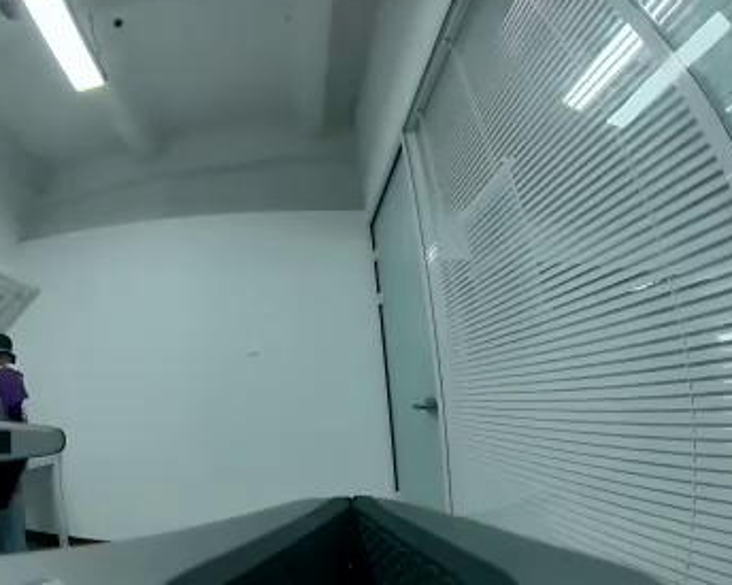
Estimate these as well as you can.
Q1. Check: point (184, 67) nearer than 4 m to camera? (yes/no)
A1. yes

Q2. Find the distance between point (160, 435) and the camera. Measure in m. Round it.
A2. 1.8

Q3. If you measured from the camera, would point (284, 264) or point (477, 454) be closer?
A3. point (477, 454)

Q4. Give the depth of point (607, 224) relative to the camera. Measure in m. Round it.
A4. 0.6

Q5. i need the depth for point (441, 207)
Measure in m. Round it.
A5. 1.3

